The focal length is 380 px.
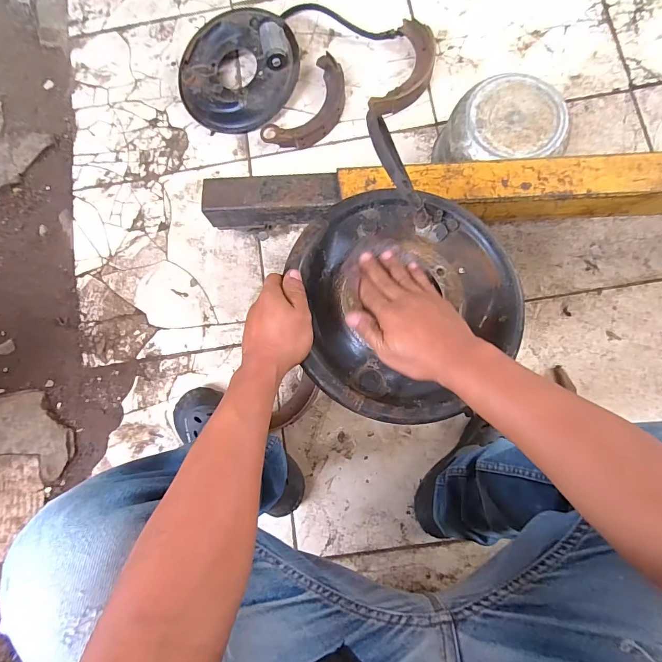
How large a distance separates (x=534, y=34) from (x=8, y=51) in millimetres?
1187

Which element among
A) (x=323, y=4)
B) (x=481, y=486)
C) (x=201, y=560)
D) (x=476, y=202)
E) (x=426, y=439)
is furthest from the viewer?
(x=323, y=4)

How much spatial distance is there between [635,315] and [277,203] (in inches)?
26.86

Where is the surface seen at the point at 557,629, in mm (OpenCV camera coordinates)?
(181, 239, 302)

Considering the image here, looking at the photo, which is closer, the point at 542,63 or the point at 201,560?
the point at 201,560

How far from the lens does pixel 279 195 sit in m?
0.62

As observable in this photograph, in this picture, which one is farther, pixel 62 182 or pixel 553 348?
pixel 62 182

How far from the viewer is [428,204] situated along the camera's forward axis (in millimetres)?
459

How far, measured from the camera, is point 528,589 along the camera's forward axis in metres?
0.33

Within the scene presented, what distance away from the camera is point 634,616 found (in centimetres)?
28.8

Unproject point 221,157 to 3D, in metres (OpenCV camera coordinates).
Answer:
(-0.238, -0.374, 0.829)

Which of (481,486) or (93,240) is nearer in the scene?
(481,486)

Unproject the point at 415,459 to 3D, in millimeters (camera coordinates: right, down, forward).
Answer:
(154, 236, 693)

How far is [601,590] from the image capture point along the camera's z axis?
0.30 meters

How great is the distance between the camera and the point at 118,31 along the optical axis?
2.943ft

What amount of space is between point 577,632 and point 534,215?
55.5 cm

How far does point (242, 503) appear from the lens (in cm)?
27.6

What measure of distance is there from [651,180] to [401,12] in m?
0.63

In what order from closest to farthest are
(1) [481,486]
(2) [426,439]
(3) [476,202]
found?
(1) [481,486] < (3) [476,202] < (2) [426,439]

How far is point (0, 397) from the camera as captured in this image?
2.489 ft

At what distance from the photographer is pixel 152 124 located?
85.0 cm

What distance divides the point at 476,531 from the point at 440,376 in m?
0.34

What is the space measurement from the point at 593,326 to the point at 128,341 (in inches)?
35.60
